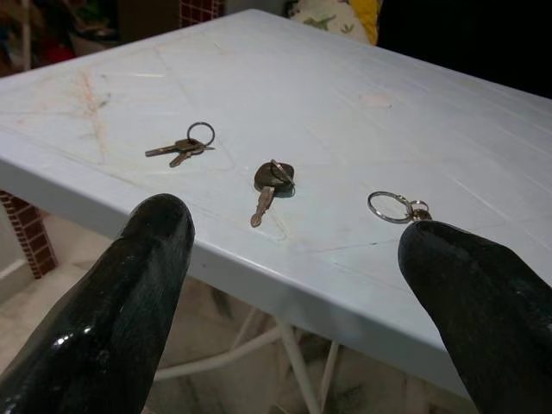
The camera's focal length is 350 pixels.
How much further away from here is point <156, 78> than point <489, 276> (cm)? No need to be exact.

39

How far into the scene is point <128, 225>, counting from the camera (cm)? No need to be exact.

8

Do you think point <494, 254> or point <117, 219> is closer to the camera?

point <494, 254>

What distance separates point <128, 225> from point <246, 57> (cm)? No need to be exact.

57

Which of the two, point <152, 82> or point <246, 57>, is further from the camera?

point <246, 57>

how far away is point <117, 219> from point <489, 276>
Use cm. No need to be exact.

26

